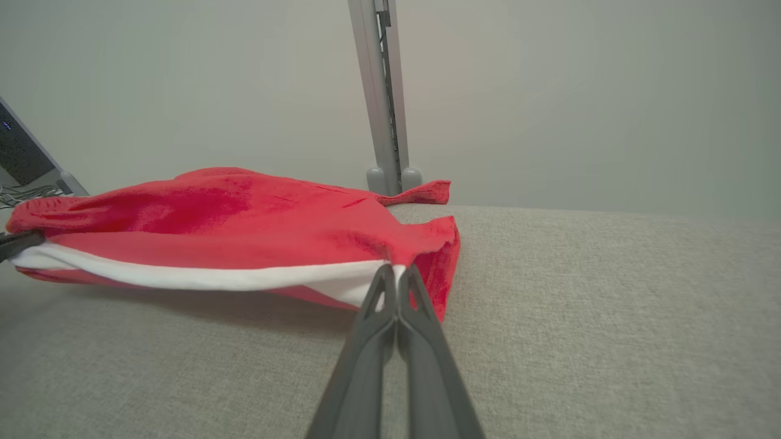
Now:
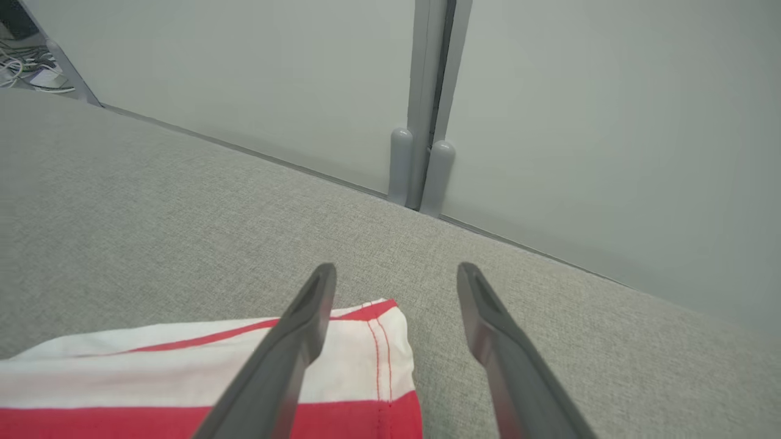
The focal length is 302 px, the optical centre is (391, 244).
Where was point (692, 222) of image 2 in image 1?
[623, 170]
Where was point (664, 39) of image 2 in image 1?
[534, 45]
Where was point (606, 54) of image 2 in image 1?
[500, 67]
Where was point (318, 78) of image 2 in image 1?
[299, 147]
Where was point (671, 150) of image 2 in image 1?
[577, 119]
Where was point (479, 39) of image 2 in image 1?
[410, 84]
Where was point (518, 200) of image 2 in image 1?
[483, 197]
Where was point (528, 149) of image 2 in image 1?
[474, 153]
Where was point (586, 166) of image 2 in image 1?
[522, 152]
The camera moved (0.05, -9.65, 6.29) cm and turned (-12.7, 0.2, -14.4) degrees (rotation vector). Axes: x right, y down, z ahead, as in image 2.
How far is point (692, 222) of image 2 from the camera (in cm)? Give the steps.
In image 1: (623, 170)
Lens distortion: too large to triangulate
Depth by eye ≈ 38.9 cm
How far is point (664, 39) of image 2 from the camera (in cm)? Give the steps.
In image 1: (534, 45)
Lens distortion: too large to triangulate
Depth by eye ≈ 27.7 cm
